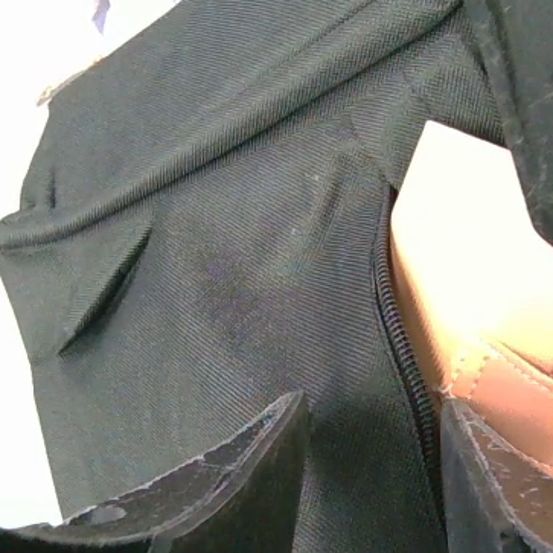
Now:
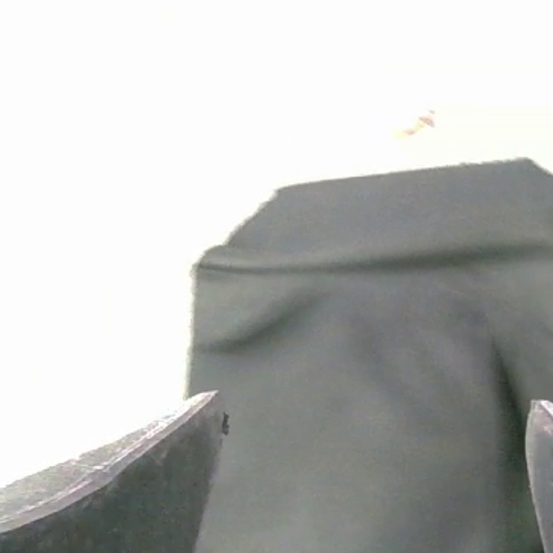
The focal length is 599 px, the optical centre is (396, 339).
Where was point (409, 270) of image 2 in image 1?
[244, 156]
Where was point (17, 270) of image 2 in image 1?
out of view
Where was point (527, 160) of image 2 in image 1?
out of view
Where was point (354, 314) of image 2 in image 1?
[183, 251]
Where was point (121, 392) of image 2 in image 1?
[8, 435]
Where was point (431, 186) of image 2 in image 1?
[252, 15]
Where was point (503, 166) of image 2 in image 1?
out of view
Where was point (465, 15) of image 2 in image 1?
out of view
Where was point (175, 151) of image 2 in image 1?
out of view
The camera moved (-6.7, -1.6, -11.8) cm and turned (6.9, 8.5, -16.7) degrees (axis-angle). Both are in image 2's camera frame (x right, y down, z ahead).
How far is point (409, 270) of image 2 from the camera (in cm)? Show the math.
Match in image 1: (244, 156)
Lens distortion: small
Corrected for the turn = (244, 156) rotated by (-6.9, -8.5, 16.7) degrees = (204, 177)
Parallax in x = 204 − 409 = -205 px
Pixels from centre = 204 − 396 = -192 px
Depth = (focal length × move right − pixels from centre × move ahead) / parallax = (599 × (-6.7) − (-192) × (-11.8)) / (-205) = (-4013.3 − 2265.6) / (-205) = -6278.9 / (-205) = 30.6 cm
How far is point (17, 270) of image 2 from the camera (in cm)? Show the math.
Match in image 1: out of view, so can't triangulate
Estimated depth ≈ 40.2 cm
